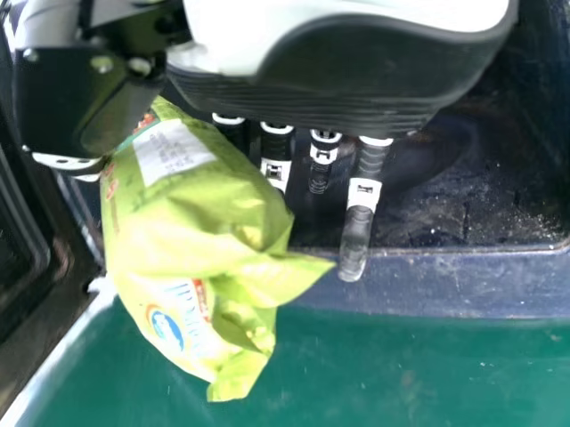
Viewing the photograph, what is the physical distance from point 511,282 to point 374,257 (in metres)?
0.057

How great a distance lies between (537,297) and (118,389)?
8.58 inches

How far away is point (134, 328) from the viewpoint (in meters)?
0.202

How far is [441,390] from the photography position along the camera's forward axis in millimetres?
107

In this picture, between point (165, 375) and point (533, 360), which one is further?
point (165, 375)

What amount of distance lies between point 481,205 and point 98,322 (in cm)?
27.3

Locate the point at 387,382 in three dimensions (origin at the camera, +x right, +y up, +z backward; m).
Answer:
(0.039, -0.081, -0.121)

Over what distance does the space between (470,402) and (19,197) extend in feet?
0.989

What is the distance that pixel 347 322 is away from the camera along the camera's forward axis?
16.0 cm

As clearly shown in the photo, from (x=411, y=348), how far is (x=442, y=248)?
51 millimetres

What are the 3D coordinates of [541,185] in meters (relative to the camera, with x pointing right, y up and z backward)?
(0.113, 0.003, -0.125)

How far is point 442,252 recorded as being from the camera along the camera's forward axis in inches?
4.61

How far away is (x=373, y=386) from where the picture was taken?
0.121 metres

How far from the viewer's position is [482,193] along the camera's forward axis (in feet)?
0.473

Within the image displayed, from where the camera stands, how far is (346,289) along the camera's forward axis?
0.147 meters

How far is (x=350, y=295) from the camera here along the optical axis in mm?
147

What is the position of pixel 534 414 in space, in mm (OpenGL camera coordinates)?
(87, -81, -80)

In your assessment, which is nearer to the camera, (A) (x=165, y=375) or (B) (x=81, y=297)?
(A) (x=165, y=375)

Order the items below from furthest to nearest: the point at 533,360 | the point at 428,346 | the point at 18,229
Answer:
the point at 18,229, the point at 428,346, the point at 533,360

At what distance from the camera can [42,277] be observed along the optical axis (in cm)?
19.7

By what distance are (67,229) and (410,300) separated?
0.258 meters

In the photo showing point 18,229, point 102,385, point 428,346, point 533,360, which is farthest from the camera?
point 18,229

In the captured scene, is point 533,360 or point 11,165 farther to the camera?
point 11,165
